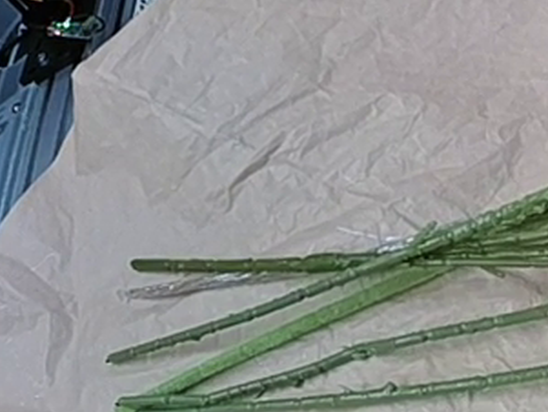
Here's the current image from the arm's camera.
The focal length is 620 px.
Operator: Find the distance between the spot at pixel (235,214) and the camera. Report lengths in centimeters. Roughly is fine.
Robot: 31 cm
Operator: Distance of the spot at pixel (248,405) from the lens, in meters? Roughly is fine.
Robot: 0.25 m
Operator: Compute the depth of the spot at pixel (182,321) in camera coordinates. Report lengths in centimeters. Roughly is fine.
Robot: 29 cm
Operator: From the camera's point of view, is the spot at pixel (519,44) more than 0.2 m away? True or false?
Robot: True
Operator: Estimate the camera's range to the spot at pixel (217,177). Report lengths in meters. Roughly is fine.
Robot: 0.31 m
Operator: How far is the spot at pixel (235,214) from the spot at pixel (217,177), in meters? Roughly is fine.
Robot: 0.02 m
